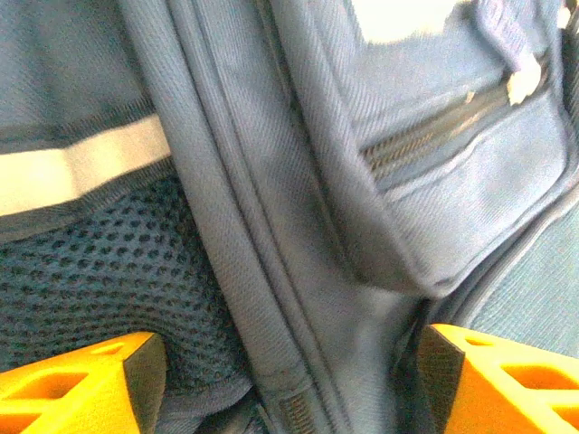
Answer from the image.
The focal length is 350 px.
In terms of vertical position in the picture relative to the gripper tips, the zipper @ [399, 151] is further up.
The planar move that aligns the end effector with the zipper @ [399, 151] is 2.7 cm to the right and 4.8 cm up.
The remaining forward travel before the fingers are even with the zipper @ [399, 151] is 1.5 cm.
